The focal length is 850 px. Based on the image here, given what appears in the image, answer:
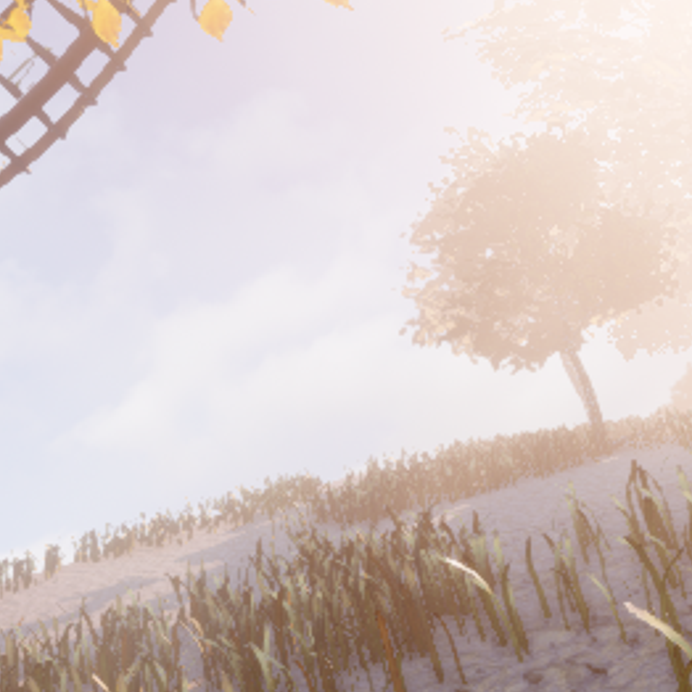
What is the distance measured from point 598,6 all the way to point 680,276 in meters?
19.5

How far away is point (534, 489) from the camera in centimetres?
2292

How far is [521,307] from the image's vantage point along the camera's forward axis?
31.5m

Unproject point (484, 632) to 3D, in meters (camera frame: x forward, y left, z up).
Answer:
(9.82, -1.56, -2.98)

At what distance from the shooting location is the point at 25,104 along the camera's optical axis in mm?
15112

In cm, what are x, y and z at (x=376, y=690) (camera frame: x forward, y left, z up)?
(915, -36, -328)

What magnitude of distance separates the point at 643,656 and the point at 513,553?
6.21m

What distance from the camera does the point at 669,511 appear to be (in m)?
12.1

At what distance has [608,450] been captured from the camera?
94.4 ft

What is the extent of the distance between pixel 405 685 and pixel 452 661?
1.81 ft

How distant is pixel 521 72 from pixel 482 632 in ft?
135

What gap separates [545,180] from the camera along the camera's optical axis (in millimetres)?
30612

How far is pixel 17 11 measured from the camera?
17.0ft

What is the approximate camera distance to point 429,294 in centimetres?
4968

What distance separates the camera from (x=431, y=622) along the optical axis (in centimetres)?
1052

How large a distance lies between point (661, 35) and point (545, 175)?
40.7 feet

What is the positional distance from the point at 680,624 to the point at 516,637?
5.35 feet

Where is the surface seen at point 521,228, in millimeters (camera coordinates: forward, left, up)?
(31171, -6717, 4606)
